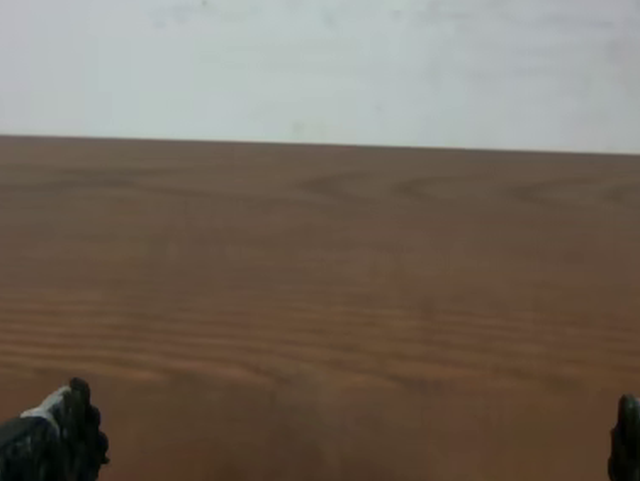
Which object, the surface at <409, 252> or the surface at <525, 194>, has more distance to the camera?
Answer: the surface at <525, 194>
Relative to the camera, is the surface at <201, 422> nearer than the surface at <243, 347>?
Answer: yes
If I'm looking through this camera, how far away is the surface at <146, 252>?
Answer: 17.3 inches
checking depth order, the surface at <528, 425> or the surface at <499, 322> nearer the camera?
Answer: the surface at <528, 425>
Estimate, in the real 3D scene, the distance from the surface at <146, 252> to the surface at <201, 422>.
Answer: 7.1 inches
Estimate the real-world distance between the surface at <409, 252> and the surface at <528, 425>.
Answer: 6.9 inches
